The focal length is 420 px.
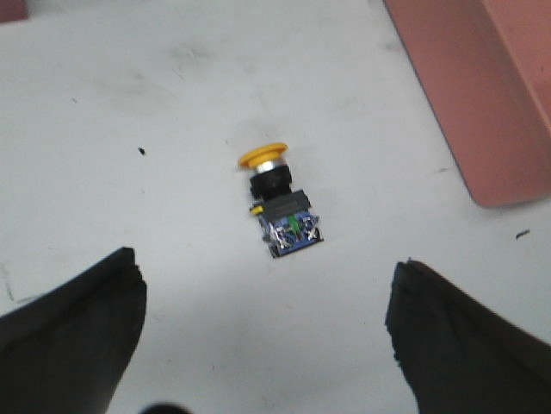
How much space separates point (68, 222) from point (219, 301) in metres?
0.114

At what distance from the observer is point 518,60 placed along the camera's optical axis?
260mm

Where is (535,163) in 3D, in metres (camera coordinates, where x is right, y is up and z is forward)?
(0.162, 0.015, 0.267)

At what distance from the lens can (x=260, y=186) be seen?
0.291 meters

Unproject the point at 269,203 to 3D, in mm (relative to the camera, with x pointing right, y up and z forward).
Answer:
(-5, -11, 284)

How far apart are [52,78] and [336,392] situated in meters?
0.297

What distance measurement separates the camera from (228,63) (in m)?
0.339

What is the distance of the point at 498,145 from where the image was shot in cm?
29.2

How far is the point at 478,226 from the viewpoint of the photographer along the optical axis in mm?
339

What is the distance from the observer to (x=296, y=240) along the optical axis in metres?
0.285

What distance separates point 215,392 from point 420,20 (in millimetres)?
310

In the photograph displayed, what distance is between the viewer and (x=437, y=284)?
0.093m

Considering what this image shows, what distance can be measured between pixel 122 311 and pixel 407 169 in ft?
0.935

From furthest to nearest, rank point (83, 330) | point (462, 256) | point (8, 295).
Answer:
point (462, 256) → point (8, 295) → point (83, 330)

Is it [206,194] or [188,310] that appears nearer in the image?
[188,310]

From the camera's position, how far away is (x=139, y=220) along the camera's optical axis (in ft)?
0.962

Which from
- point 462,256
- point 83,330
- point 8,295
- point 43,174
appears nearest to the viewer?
point 83,330

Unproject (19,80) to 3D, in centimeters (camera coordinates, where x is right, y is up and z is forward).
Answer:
(-18.4, 7.7, 30.5)

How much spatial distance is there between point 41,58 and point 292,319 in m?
0.262

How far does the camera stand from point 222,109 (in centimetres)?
32.7

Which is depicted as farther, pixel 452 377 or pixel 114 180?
pixel 114 180

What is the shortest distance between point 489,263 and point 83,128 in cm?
32.2

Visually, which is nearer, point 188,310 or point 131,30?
point 188,310
